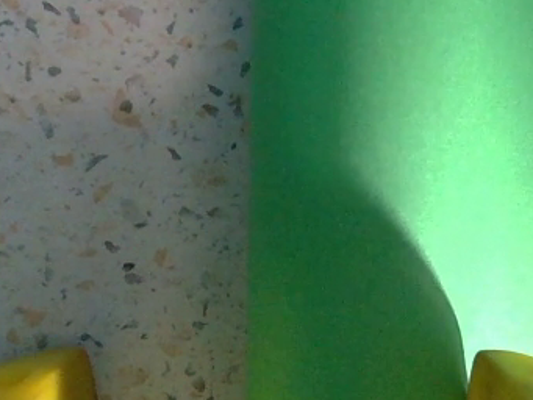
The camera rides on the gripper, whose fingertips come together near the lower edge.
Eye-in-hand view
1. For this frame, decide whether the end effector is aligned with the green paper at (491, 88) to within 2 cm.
No.
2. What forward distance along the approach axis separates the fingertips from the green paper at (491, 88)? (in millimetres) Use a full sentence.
For the fingertips to be even with the green paper at (491, 88), the arm must advance 29 mm.
